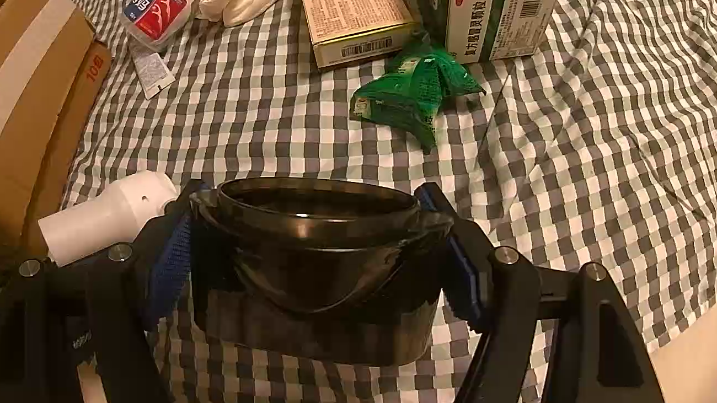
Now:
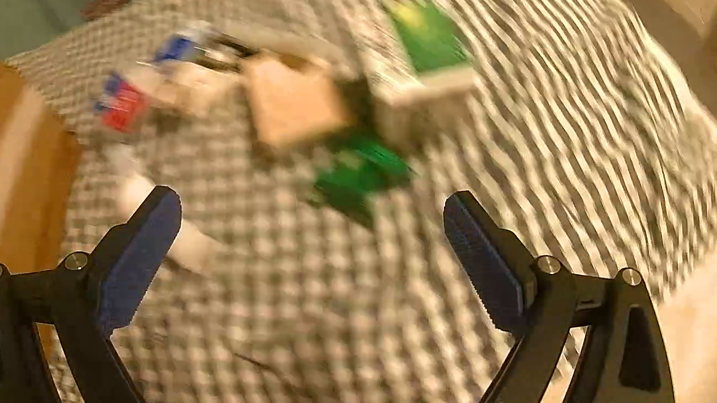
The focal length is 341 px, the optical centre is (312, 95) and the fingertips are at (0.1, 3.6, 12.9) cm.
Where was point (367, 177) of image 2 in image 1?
[428, 86]
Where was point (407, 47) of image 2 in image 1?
out of view
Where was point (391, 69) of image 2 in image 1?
out of view
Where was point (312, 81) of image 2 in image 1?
out of view
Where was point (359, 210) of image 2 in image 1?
[415, 129]
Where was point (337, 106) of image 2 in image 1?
[397, 9]
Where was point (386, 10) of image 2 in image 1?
out of view
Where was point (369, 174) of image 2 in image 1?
[431, 82]
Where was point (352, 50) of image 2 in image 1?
out of view
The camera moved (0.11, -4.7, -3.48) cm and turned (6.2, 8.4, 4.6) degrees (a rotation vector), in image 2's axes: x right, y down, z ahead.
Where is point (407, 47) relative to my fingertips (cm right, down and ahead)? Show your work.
Same point in image 1: out of view, so can't triangulate
Depth ≈ 24.0 cm
Right of the camera ≈ 6.9 cm
Down from the camera ≈ -3.5 cm
From the fingertips = (right, down, depth) - fingertips = (6.9, -3.5, 24.0) - (0.1, 3.6, 12.9) = (6.8, -7.1, 11.1) cm
Between the fingers? no
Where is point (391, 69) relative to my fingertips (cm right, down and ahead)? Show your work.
Same point in image 1: out of view, so can't triangulate
Depth ≈ 23.3 cm
Right of the camera = (x - centre x) × depth / focal length = (391 - 312) × 23.3 / 341 = 5.4 cm
Down from the camera = (y - centre y) × depth / focal length = (69 - 95) × 23.3 / 341 = -1.8 cm
From the fingertips = (right, down, depth) - fingertips = (5.4, -1.8, 23.3) - (0.1, 3.6, 12.9) = (5.3, -5.4, 10.4) cm
Between the fingers? no
